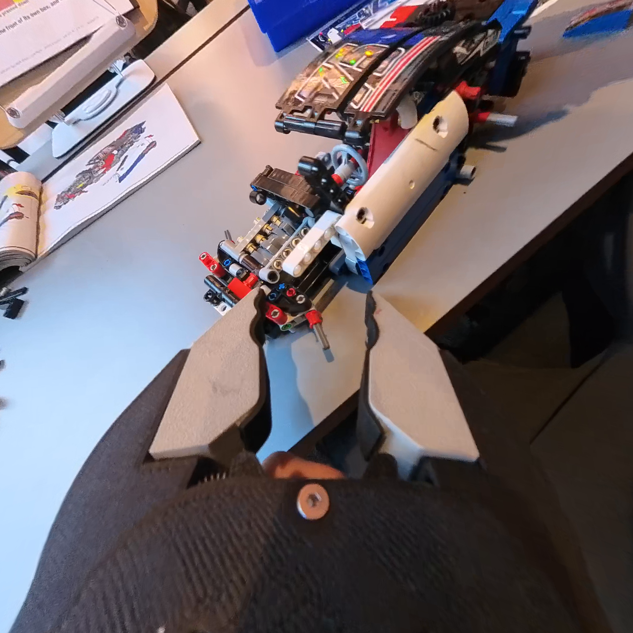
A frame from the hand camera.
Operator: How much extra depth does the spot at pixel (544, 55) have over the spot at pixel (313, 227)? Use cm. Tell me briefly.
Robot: About 5.6 centimeters further away.
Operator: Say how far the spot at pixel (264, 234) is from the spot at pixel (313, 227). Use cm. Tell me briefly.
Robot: Approximately 4.3 centimeters.
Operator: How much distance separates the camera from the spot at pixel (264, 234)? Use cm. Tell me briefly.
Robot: Roughly 16.4 centimeters from the viewpoint.
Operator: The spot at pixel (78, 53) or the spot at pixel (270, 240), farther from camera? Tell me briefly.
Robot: The spot at pixel (78, 53) is farther.
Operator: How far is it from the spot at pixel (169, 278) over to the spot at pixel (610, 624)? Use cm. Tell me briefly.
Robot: It comes to 36.2 centimeters.
